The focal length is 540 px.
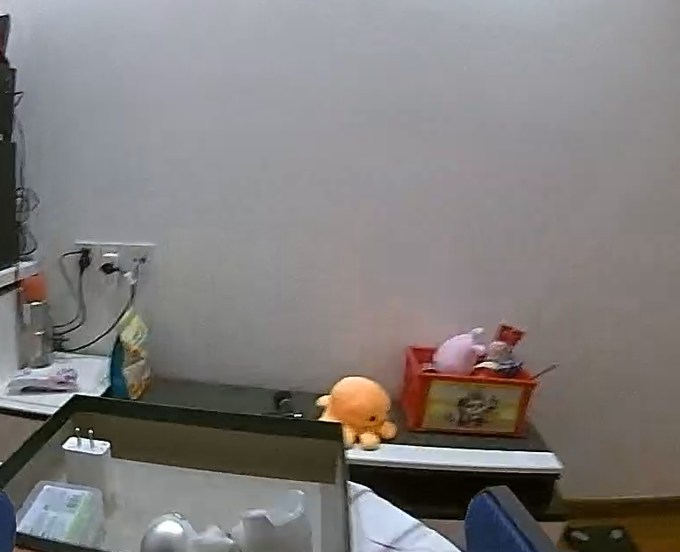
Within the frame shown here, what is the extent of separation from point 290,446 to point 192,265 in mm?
1027

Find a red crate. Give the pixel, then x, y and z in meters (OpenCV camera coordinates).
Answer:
(470, 391), at (0.331, 0.277, 1.304)

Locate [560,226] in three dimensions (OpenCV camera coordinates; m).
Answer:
(0.641, -0.153, 1.470)

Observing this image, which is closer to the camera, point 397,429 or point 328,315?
point 397,429

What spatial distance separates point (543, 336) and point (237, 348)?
2.942 ft

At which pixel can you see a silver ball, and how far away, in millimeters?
[164, 535], 320 millimeters

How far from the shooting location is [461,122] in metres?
1.414

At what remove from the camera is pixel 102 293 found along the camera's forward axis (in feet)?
4.683

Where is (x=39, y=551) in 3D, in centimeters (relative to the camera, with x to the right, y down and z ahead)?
(-18.5, 17.3, 27.0)

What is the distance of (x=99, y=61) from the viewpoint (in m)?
1.340

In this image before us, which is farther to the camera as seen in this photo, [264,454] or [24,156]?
[24,156]

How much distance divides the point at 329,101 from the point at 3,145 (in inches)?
35.07

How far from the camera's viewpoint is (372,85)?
1390 millimetres

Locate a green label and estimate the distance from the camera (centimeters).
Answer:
(64, 512), 33.4 centimeters

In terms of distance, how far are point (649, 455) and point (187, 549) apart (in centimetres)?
181.5

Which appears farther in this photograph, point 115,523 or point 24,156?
point 24,156

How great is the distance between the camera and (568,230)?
147.2 cm

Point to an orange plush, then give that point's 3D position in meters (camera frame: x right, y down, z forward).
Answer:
[356, 407], at (0.041, 0.299, 1.212)

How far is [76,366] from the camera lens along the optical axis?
4.465 ft

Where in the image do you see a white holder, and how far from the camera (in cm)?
(278, 530), 34.1 cm

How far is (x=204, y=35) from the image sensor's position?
4.415 ft

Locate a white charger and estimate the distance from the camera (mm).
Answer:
[83,455], 396 mm

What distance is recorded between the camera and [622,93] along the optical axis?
1.416m
